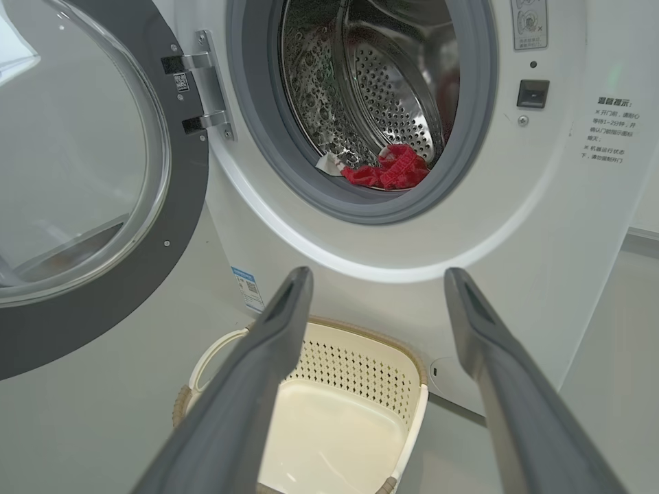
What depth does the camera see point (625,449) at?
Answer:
409 millimetres or so.
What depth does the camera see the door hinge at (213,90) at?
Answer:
463 millimetres or so.
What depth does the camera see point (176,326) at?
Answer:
746 millimetres or so.
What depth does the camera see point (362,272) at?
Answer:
462 millimetres or so.
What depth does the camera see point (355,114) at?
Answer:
739 millimetres or so.
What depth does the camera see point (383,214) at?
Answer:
402 millimetres or so.
